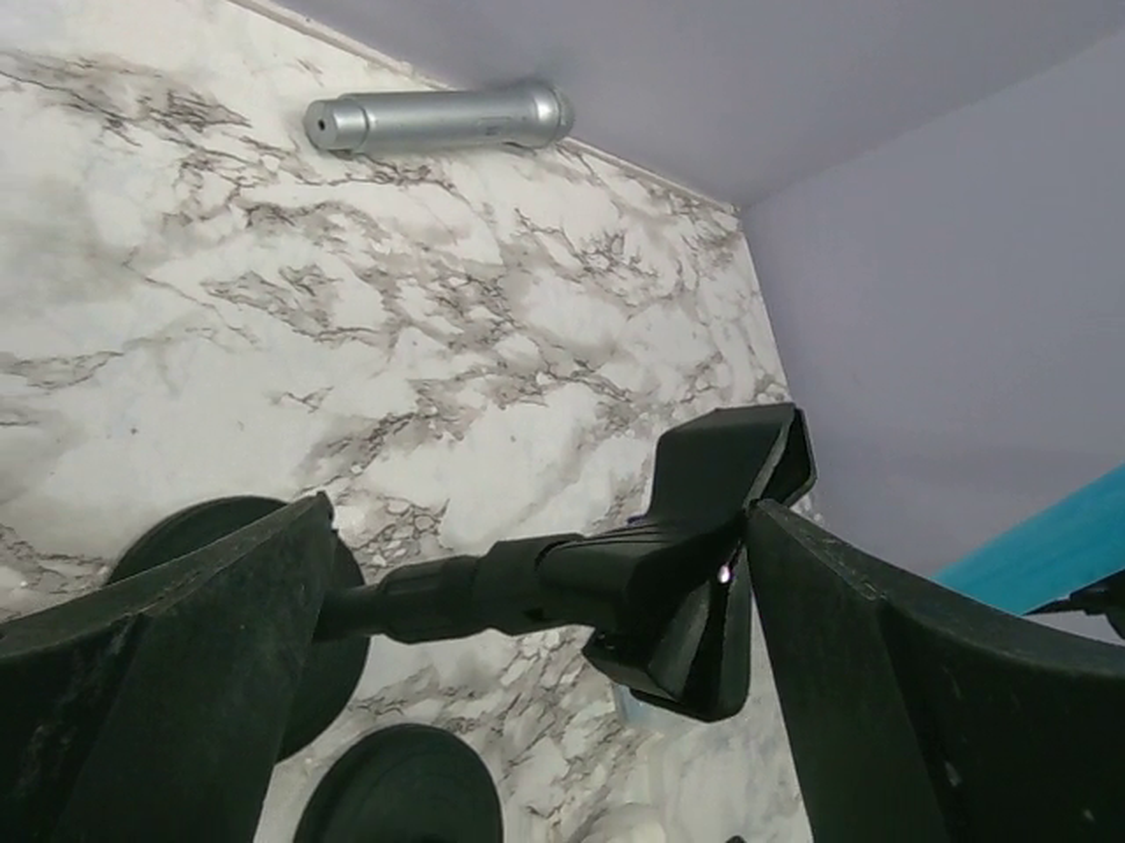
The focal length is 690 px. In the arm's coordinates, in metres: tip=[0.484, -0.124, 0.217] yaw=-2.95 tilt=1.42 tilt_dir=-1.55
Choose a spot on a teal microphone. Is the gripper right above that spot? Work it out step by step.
Teal microphone: pixel (1067, 545)
Where the gripper would land: (172, 630)
Offset right in the image ~ 0.235 m
Offset up in the image ~ 0.031 m
Image right, in the arm's axes = (cos(yaw), sin(yaw)) = (cos(-2.95), sin(-2.95)) = (-0.982, -0.190)
Image up, in the arm's axes = (-sin(yaw), cos(yaw)) = (0.190, -0.982)
Move = offset right * image right + offset up * image up = 0.235 * (-0.982, -0.190) + 0.031 * (0.190, -0.982) = (-0.225, -0.075) m
New position = tip + move = (0.484, -0.124) + (-0.225, -0.075) = (0.259, -0.199) m
Distance to move = sqrt((-0.225)**2 + (-0.075)**2) = 0.237 m
Lined up (within 0.02 m)? 0.237 >= 0.02, so no
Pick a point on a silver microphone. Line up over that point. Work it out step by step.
Silver microphone: pixel (529, 115)
Where the gripper would land: (172, 630)
Offset right in the image ~ 0.133 m
Offset up in the image ~ 0.370 m
Image right, in the arm's axes = (cos(yaw), sin(yaw)) = (cos(-2.95), sin(-2.95)) = (-0.982, -0.190)
Image up, in the arm's axes = (-sin(yaw), cos(yaw)) = (0.190, -0.982)
Move = offset right * image right + offset up * image up = 0.133 * (-0.982, -0.190) + 0.370 * (0.190, -0.982) = (-0.060, -0.389) m
New position = tip + move = (0.484, -0.124) + (-0.060, -0.389) = (0.424, -0.513) m
Distance to move = sqrt((-0.060)**2 + (-0.389)**2) = 0.394 m
Lined up to begin with (within 0.02 m)? 0.394 >= 0.02, so no
